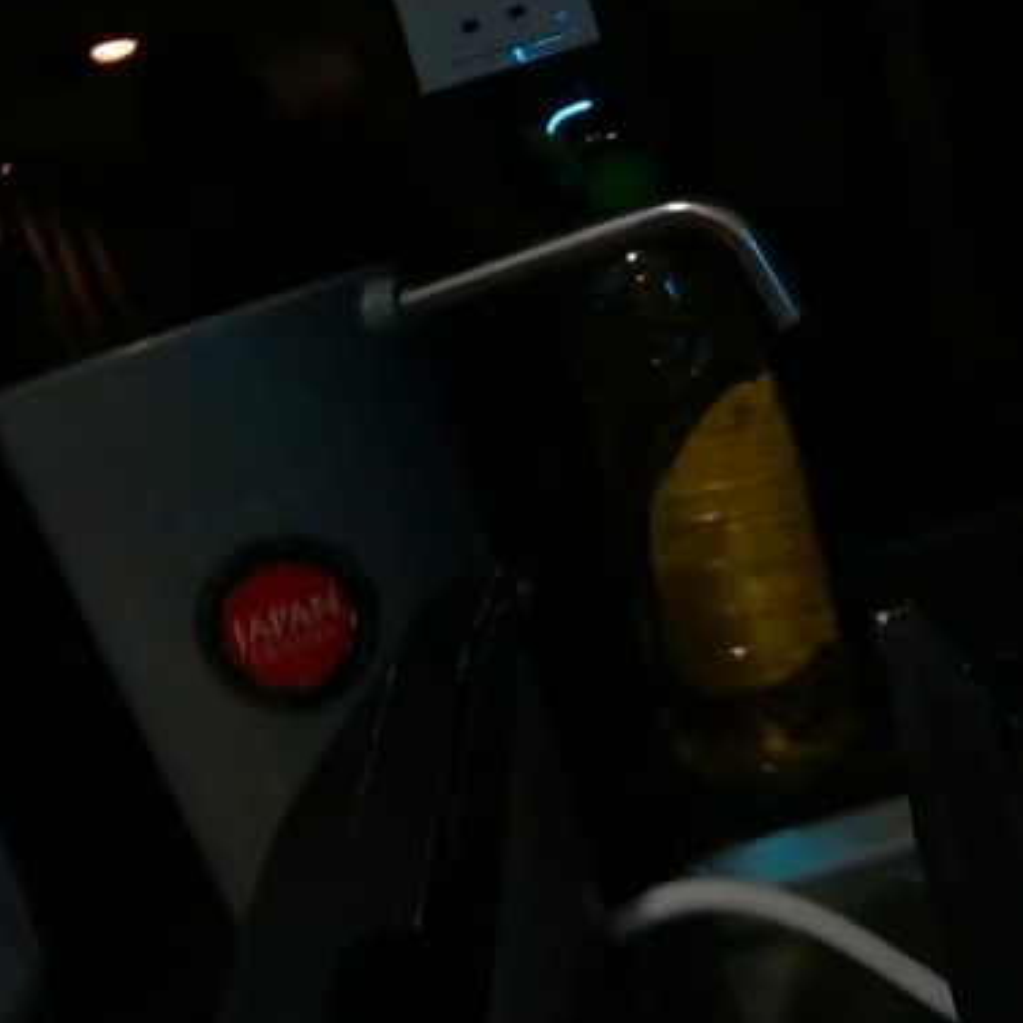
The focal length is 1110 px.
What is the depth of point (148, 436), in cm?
29.6
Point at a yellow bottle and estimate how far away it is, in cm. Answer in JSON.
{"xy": [725, 545], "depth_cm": 45.2}
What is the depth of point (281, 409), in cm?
30.4
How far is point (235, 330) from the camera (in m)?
0.297
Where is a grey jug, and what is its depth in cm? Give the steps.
Pixel: (227, 583)
Edge pixels: (106, 660), (461, 482)
Span in pixels = sqrt((461 - 106)**2 + (660 - 482)**2) = 397 px
Actual span ~ 11.7 cm
Depth = focal length * actual span / span in pixels = 1110 * 11.7 / 397 = 32.7 cm
